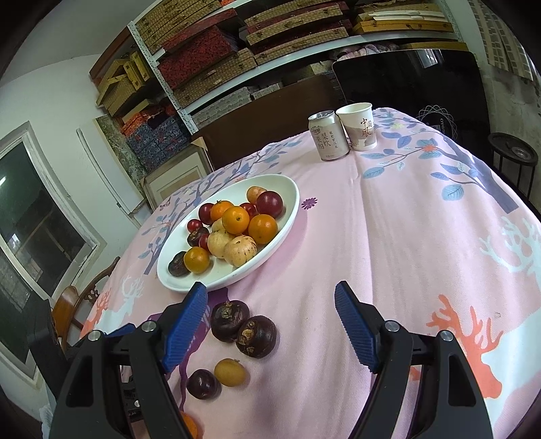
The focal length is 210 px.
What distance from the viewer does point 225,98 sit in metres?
1.042

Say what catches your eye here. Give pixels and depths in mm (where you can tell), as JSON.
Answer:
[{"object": "wooden chair", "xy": [73, 303]}, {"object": "plate", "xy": [293, 202], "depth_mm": 279}, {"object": "mangosteens", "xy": [245, 328], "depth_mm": 176}]

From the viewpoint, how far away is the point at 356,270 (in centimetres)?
18.9

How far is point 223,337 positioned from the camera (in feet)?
0.601

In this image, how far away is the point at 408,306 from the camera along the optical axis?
135 millimetres

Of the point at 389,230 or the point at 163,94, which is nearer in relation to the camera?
the point at 389,230

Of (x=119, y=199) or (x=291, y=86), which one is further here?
(x=119, y=199)

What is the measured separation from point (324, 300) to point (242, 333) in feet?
0.267

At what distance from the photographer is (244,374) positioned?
0.148 meters

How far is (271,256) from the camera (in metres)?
0.260

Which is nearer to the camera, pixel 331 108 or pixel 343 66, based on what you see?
pixel 343 66

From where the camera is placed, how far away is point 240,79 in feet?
3.039

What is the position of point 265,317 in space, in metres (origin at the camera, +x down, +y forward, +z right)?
(0.080, 0.182, -0.005)

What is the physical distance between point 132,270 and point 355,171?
0.521 meters

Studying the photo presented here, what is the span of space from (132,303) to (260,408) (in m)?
0.331

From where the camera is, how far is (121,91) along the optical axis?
0.975 metres

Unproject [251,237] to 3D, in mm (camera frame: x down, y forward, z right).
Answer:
(8, 259, -25)

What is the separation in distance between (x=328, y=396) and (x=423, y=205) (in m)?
0.214
